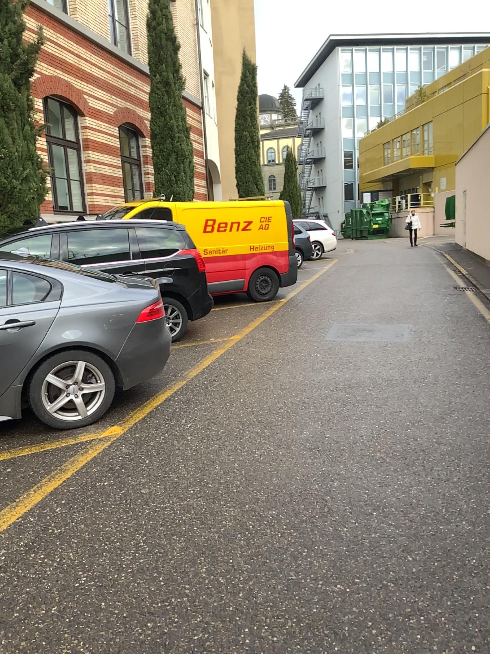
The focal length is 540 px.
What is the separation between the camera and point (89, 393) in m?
4.23

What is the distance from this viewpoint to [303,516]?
9.28ft

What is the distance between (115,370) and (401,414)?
90.0 inches

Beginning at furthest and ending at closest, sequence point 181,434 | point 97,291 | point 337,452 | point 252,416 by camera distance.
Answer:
point 97,291 → point 252,416 → point 181,434 → point 337,452

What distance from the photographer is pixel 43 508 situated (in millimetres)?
3021

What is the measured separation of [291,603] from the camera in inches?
87.6

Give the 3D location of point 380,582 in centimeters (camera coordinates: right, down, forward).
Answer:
(58, 112, 231)

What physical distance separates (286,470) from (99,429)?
1558mm

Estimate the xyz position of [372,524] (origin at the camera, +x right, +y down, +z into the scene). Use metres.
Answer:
(0.65, 1.03, 2.73)

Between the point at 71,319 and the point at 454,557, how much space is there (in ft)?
9.90

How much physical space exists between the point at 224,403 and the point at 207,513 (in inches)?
67.3

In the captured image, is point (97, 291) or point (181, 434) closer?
point (181, 434)

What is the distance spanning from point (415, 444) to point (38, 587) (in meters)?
2.44

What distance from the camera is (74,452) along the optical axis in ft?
12.3

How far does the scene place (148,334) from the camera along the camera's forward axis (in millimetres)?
4488

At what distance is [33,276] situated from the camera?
15.3 ft

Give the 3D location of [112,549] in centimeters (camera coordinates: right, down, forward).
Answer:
(-63, 111, 262)

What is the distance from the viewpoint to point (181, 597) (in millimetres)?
2277

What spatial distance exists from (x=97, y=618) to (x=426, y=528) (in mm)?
1576

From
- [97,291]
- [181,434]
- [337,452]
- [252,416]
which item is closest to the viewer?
[337,452]

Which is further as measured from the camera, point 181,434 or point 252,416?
point 252,416

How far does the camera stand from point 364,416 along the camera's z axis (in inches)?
165
